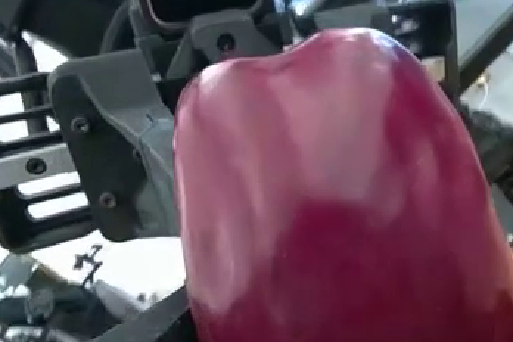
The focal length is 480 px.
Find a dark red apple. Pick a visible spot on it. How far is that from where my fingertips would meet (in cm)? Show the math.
Where the fingertips would meet: at (357, 297), depth ≈ 10.9 cm
Dark red apple: at (353, 291), depth ≈ 7.2 cm
Ahead = object depth - fingertip depth = 7.2 - 10.9 = -3.7 cm
Right of the fingertips ≈ -0.4 cm
Down from the fingertips ≈ -0.7 cm
Distance = √(ahead² + right² + down²) = √((-3.7)² + (-0.4)² + (-0.7)²) = 3.8 cm
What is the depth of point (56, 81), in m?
0.14
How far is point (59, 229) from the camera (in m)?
0.17
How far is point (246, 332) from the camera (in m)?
0.08
